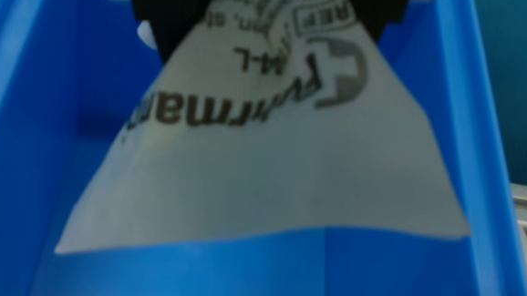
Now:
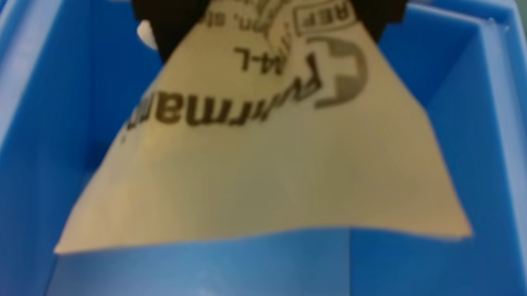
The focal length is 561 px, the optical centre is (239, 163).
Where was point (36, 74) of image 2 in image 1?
[28, 39]
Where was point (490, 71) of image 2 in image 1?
[444, 32]
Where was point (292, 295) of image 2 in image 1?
[272, 249]
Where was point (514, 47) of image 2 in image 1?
[466, 11]
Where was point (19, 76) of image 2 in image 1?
[13, 40]
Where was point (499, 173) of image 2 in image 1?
[448, 123]
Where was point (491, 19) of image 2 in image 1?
out of view
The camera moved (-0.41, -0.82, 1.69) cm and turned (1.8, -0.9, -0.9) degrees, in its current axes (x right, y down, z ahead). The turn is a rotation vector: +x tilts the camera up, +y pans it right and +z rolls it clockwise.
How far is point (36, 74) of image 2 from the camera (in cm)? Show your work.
Match in image 1: (28, 39)
Lens distortion: small
Corrected for the turn = (28, 39) rotated by (-1.8, 0.9, 0.9) degrees = (41, 55)
Shift in y = 55 − 74 = -19 px
Pixels from centre = 55 − 163 = -108 px
Depth = (focal length × move down − pixels from centre × move ahead) ÷ shift = (561 × (-0.82) − (-108) × 1.69) ÷ (-19) = (-460.02 − (-182.52)) ÷ (-19) = -277.5 ÷ (-19) = 14.6 cm
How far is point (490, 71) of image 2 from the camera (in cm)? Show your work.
Match in image 1: (444, 32)
Lens distortion: small
Corrected for the turn = (444, 32) rotated by (-1.8, 0.9, 0.9) degrees = (455, 53)
Shift in x = 455 − 490 = -35 px
Pixels from centre = 455 − 239 = 216 px
Depth = (focal length × move right − pixels from centre × move ahead) ÷ shift = (561 × (-0.41) − 216 × 1.69) ÷ (-35) = (-230.01 − 365.04) ÷ (-35) = -595.05 ÷ (-35) = 17.0 cm
